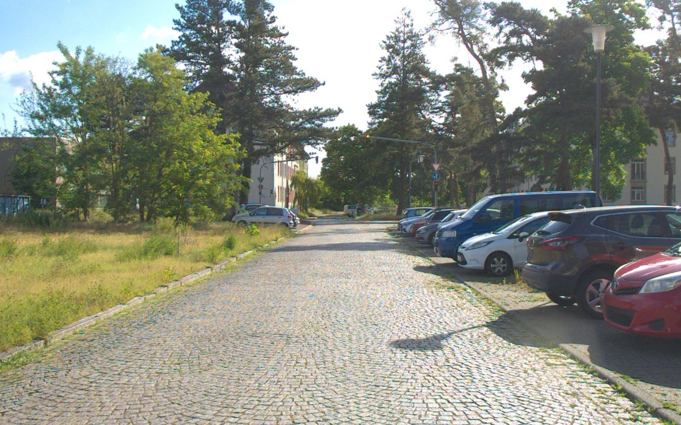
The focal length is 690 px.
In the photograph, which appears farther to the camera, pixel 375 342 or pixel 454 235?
pixel 454 235

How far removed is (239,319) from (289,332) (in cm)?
127

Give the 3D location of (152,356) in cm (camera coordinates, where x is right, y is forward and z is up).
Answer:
(-197, 729, -144)

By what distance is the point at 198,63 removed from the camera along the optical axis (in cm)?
5862

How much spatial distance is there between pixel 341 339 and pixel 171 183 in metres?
35.5

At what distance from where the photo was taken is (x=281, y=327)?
8.65 metres

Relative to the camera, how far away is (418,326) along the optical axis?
8.80 metres

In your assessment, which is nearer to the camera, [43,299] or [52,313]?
[52,313]

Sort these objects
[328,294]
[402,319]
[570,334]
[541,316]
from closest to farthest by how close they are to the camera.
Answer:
[570,334] → [402,319] → [541,316] → [328,294]

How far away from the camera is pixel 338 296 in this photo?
11634 mm

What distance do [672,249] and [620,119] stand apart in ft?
152

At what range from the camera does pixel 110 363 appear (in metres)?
6.99

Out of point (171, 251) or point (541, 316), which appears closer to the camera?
point (541, 316)

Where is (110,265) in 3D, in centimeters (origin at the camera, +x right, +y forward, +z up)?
(-533, 1611, -117)

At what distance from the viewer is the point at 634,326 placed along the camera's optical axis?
7.65 metres

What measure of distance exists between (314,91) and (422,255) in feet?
138

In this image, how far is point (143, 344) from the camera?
789cm

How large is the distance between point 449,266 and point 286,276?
17.8 ft

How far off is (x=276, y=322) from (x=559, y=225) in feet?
14.5

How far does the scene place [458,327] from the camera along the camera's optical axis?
8.88 metres

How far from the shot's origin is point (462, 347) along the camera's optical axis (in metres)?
7.50

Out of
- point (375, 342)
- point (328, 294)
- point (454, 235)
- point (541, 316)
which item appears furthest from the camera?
point (454, 235)

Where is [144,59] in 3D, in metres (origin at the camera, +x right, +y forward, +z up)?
(-11.33, 40.01, 8.44)
